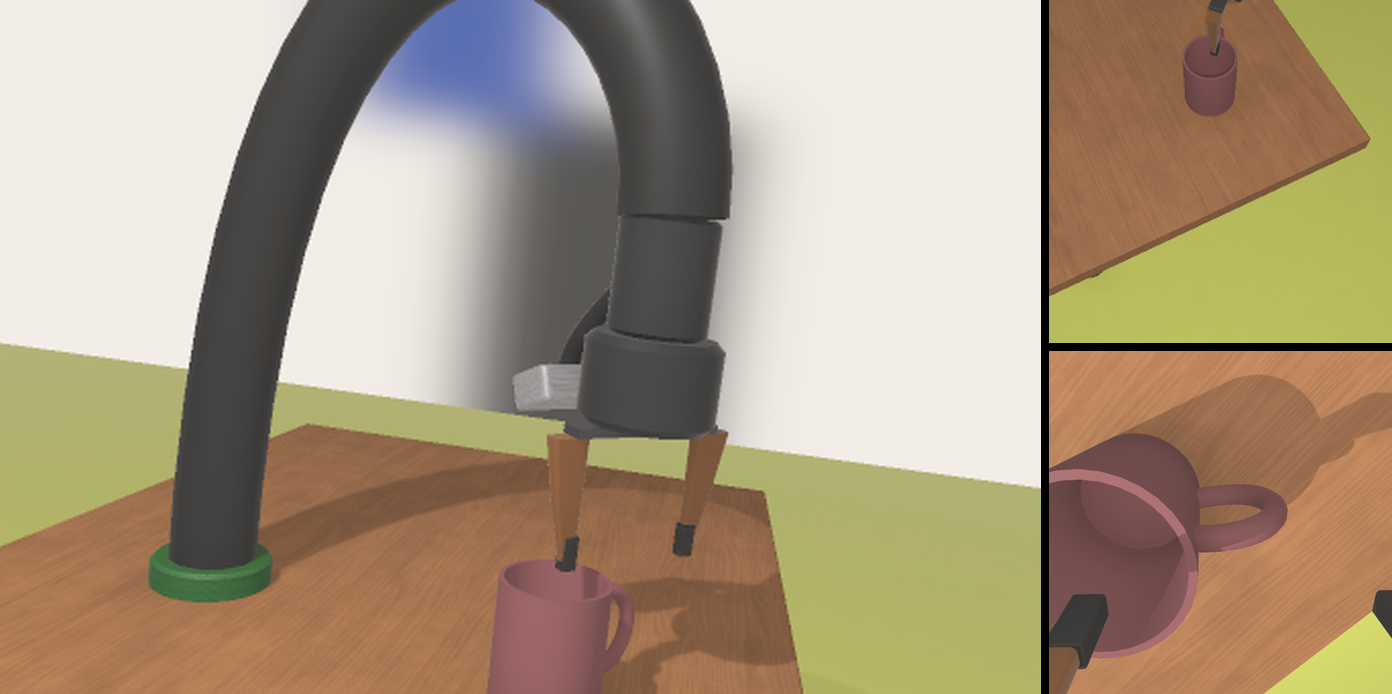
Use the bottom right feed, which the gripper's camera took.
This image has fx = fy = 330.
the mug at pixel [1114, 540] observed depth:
18.7cm
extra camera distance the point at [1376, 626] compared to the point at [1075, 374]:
94.3cm
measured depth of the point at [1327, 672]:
116.7cm
